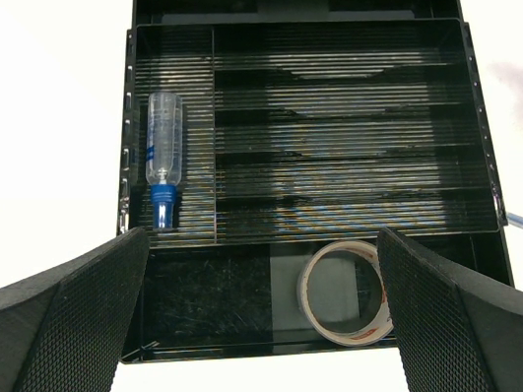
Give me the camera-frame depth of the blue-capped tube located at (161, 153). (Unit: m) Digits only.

0.352

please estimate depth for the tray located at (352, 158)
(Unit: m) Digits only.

0.376

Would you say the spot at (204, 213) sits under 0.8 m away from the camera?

yes

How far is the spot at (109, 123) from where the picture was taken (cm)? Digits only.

39.4

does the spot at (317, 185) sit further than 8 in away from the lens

yes

